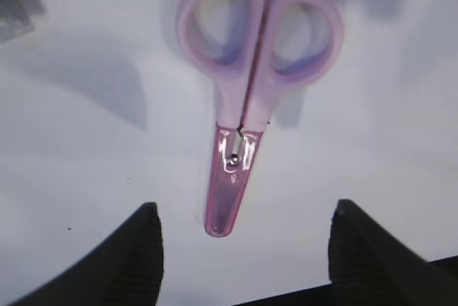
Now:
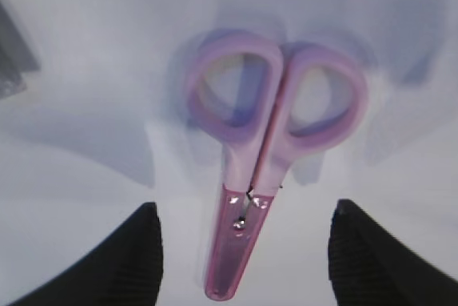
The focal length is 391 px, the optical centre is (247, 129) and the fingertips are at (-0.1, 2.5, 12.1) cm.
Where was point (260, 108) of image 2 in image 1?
[245, 45]
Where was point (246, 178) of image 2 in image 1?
[236, 115]
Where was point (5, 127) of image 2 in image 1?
[17, 68]
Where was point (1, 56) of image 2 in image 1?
out of view
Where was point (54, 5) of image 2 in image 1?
out of view
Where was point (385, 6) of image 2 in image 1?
out of view
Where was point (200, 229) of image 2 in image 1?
[197, 168]
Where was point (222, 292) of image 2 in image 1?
[220, 229]
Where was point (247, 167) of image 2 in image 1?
[236, 104]
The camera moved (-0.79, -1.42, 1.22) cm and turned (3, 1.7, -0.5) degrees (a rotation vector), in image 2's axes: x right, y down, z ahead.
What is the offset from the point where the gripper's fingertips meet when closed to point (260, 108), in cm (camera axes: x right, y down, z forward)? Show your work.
Same point in image 1: (245, 45)
Lens distortion: small
Without the rotation = (245, 45) rotated by (-3, -1.7, 0.5) degrees = (234, 66)
Shift in y = 66 − 108 = -42 px
Pixels from centre = 66 − 129 = -63 px
Depth = (focal length × move down − pixels from centre × move ahead) / shift = (391 × (-1.42) − (-63) × 1.22) / (-42) = (-555.22 − (-76.86)) / (-42) = -478.36 / (-42) = 11.4 cm
Right of the camera = (x − centre x) × depth / focal length = (260 − 247) × 11.4 / 391 = 0.4 cm
Down from the camera = (y − centre y) × depth / focal length = (108 − 129) × 11.4 / 391 = -0.6 cm
From the fingertips = (right, down, depth) − fingertips = (0.4, -0.6, 11.4) − (-0.1, 2.5, 12.1) = (0.5, -3.1, -0.7) cm
Is that point where the fingertips would close? no
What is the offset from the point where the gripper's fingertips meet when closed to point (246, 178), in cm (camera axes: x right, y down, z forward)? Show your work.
Same point in image 1: (236, 115)
Lens distortion: small
Without the rotation = (236, 115) rotated by (-3, -1.7, 0.5) degrees = (224, 135)
Shift in y = 135 − 178 = -43 px
Pixels from centre = 135 − 129 = 6 px
Depth = (focal length × move down − pixels from centre × move ahead) / shift = (391 × (-1.42) − 6 × 1.22) / (-43) = (-555.22 − 7.32) / (-43) = -562.54 / (-43) = 13.1 cm
Right of the camera = (x − centre x) × depth / focal length = (246 − 247) × 13.1 / 391 = 0.0 cm
Down from the camera = (y − centre y) × depth / focal length = (178 − 129) × 13.1 / 391 = 1.6 cm
From the fingertips = (right, down, depth) − fingertips = (0.0, 1.6, 13.1) − (-0.1, 2.5, 12.1) = (0.1, -0.9, 1.0) cm
Is that point where the fingertips would close? maybe
